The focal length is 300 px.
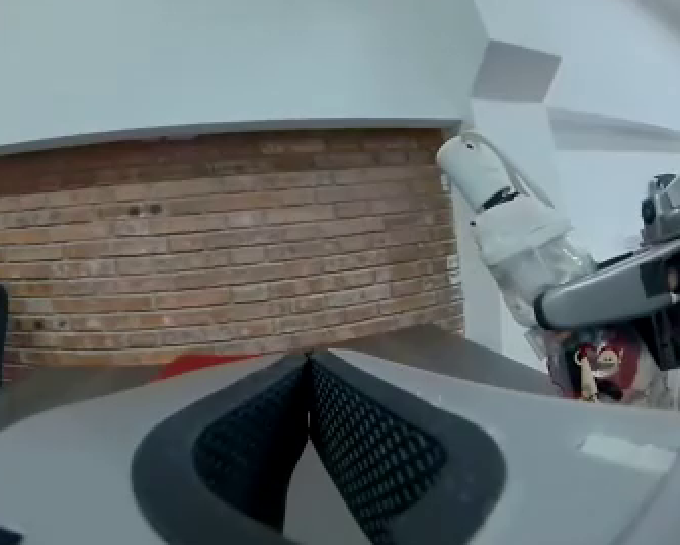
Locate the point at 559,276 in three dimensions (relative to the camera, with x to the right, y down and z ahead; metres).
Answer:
(0.148, 0.009, 0.191)

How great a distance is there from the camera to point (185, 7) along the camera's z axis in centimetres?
68.0

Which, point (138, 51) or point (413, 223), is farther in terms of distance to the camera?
point (413, 223)

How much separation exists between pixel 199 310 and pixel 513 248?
955 millimetres

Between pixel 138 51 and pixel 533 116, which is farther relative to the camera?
pixel 533 116

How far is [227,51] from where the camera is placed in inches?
29.37

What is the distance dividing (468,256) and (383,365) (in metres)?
1.17

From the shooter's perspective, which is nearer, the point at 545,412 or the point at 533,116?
the point at 545,412

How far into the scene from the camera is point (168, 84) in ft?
2.34

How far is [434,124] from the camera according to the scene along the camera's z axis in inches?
40.47

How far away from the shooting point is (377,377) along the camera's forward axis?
0.328ft

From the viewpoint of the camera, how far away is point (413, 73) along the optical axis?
0.93 metres

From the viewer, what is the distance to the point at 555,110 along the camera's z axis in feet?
3.61

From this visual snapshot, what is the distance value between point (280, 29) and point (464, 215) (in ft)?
3.14

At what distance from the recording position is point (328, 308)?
1072 millimetres

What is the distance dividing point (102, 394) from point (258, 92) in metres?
0.93

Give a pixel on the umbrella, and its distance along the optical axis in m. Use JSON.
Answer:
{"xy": [506, 215], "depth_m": 0.209}

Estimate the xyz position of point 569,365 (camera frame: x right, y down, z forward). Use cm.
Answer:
(16.2, 7.3, 19.9)
